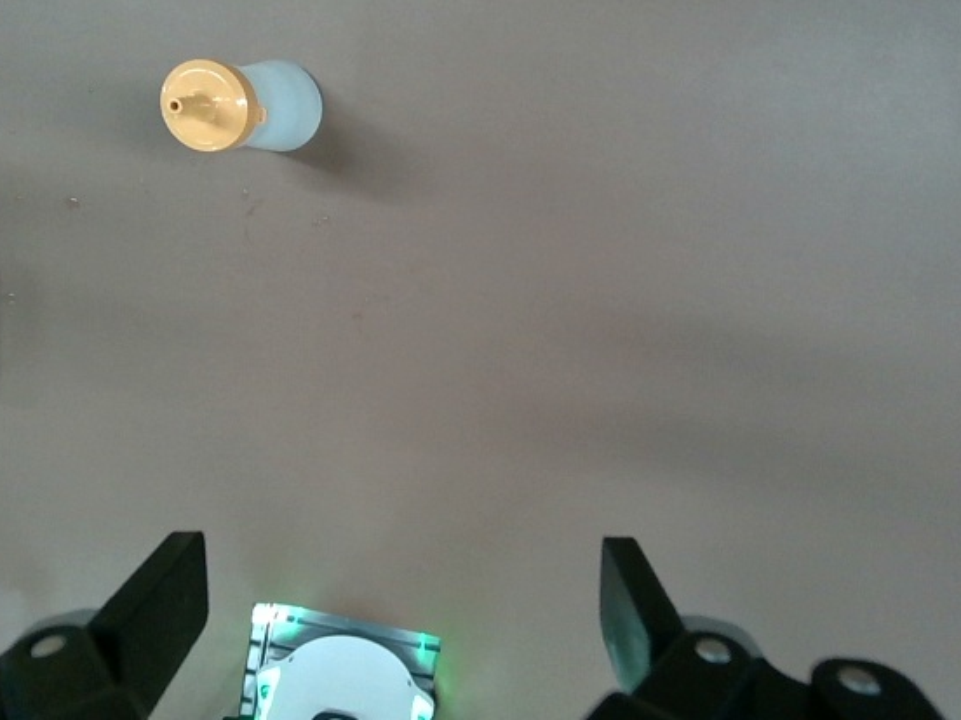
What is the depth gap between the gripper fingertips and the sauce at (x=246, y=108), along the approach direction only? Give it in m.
about 0.250 m

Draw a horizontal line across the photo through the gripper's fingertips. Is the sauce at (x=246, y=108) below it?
no

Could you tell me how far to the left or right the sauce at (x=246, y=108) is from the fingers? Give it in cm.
left: 10.8 cm

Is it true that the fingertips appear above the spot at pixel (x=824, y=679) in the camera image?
yes

